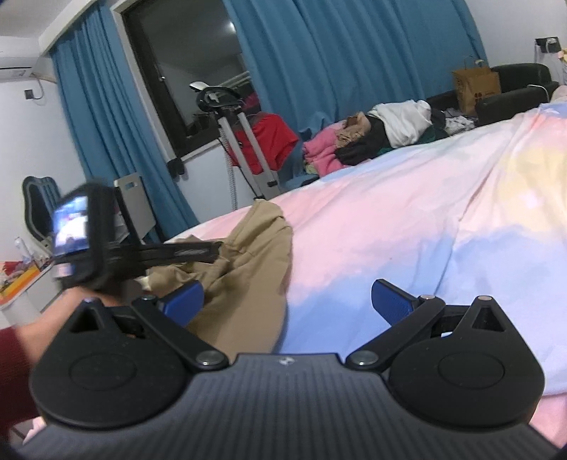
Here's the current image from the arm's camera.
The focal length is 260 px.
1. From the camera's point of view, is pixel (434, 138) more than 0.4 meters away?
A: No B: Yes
B
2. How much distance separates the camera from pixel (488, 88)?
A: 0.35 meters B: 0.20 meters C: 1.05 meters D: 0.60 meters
C
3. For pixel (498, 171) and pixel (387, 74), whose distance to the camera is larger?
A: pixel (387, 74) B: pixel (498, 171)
A
